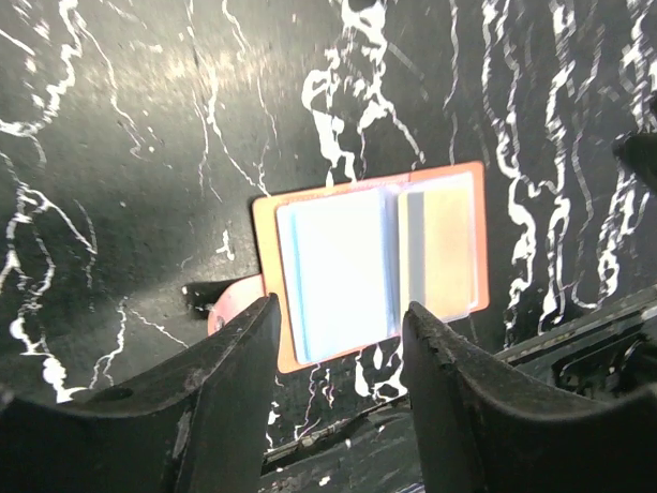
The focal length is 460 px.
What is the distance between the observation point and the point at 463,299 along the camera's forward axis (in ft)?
1.025

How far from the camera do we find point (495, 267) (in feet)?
1.108

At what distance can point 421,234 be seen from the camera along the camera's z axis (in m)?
0.289

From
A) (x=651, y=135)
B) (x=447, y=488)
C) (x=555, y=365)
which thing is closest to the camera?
(x=447, y=488)

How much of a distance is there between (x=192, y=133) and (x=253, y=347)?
15.4cm

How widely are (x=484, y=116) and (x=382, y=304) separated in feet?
0.476

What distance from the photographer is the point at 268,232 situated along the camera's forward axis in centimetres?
25.5

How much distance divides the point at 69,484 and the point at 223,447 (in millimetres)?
43

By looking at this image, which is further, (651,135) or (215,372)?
(651,135)

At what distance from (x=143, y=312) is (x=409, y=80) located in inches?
7.91

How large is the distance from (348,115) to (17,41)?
0.158 meters

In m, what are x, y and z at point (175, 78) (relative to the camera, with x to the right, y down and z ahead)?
(-0.073, -0.080, 0.226)

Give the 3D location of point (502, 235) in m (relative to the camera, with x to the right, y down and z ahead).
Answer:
(0.127, -0.008, 0.335)

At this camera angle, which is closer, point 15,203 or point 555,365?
point 15,203

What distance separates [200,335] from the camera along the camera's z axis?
25.2 centimetres

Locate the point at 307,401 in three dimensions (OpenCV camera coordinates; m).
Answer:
(-0.013, 0.097, 0.288)

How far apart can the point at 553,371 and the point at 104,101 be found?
15.19 inches

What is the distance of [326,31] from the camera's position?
0.832 feet

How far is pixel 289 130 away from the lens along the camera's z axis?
0.254 meters

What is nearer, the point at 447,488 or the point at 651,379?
the point at 447,488

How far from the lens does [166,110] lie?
8.91 inches

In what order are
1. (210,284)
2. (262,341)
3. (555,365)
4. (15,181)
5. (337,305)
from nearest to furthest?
(262,341) < (15,181) < (210,284) < (337,305) < (555,365)

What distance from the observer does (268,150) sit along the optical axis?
0.251m
